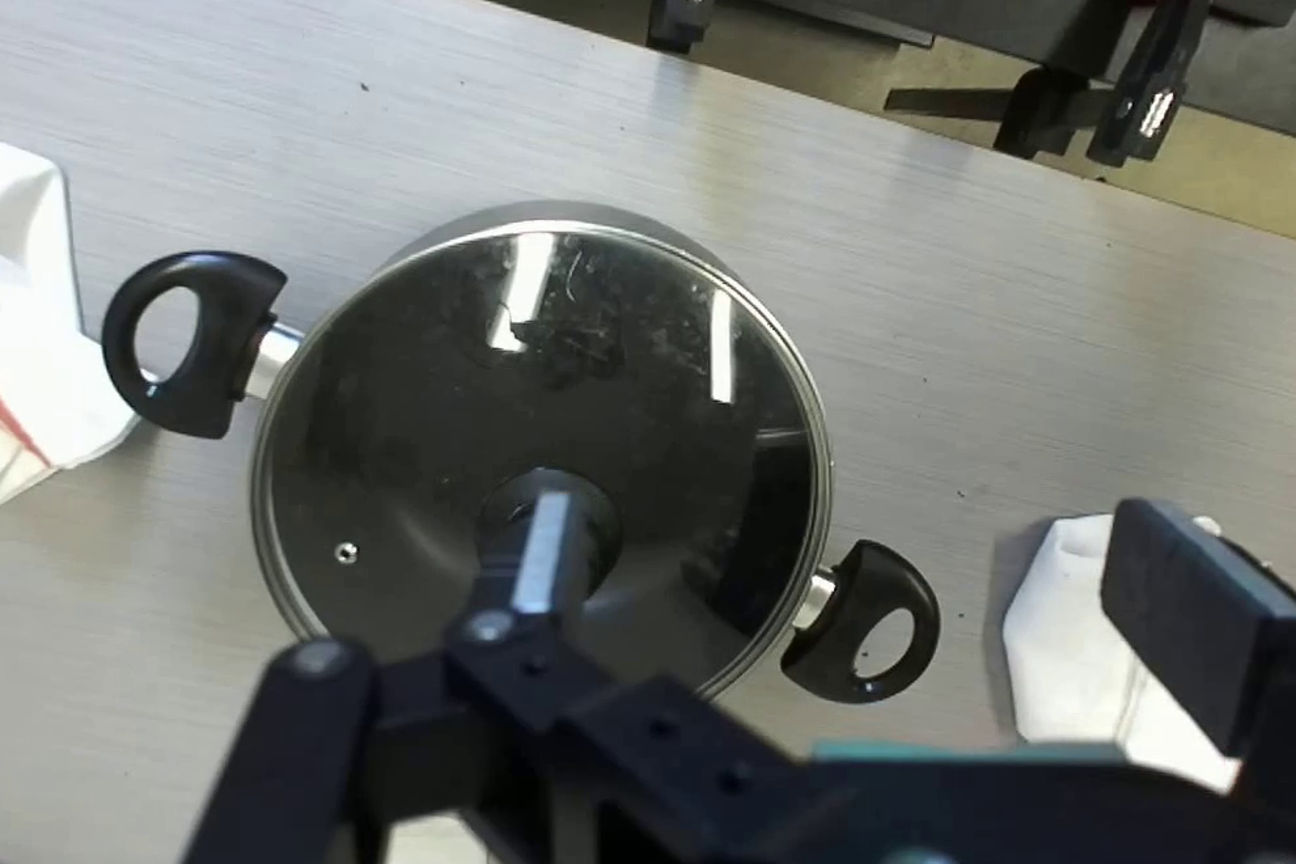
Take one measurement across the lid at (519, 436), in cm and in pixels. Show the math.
Physical size ≈ 23.8 cm
Edges: (265, 412), (827, 465)
Apparent size = √((827 − 265)² + (465 − 412)²) = 564 px
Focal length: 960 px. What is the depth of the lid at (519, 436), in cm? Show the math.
Depth = focal length × physical size ÷ apparent size = 960 × 23.8 ÷ 564 = 40.5 cm
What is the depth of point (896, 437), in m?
0.536
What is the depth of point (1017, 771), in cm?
9.6
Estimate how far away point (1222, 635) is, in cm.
12.9
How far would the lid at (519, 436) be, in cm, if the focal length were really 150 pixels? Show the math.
Depth = focal length × physical size ÷ apparent size = 150 × 23.8 ÷ 564 = 6.3 cm
